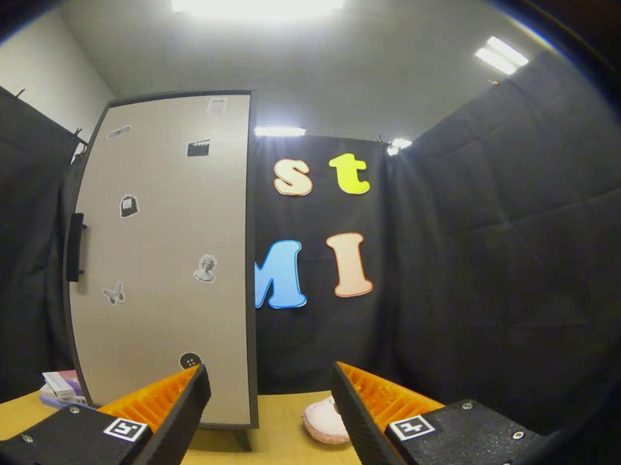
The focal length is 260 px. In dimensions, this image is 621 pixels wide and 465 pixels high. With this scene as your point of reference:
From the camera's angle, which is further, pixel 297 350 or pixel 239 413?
pixel 297 350

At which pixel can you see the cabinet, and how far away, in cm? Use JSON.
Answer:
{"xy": [166, 263], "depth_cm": 38.0}

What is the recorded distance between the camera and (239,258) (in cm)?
41.2

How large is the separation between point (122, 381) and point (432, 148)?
125.8 cm

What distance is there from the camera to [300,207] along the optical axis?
3.890 ft

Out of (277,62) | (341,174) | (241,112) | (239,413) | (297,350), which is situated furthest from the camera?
(277,62)

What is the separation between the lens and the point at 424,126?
8.259 ft

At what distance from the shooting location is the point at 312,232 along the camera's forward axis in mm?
1150

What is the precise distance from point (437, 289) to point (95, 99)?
2.889m

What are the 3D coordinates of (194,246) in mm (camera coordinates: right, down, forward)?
(-197, 25, 399)

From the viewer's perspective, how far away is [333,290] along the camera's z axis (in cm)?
107.2

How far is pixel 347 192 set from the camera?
1.231 meters

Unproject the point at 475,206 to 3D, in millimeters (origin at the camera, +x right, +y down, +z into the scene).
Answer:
(551, -108, 711)

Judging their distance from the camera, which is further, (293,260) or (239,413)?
(293,260)

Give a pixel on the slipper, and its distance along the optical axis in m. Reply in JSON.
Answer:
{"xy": [325, 421], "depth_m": 0.435}

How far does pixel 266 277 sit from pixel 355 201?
59.4 cm

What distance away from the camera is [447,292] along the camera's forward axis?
0.753 metres

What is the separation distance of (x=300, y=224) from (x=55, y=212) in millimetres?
1277

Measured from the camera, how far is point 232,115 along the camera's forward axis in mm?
473
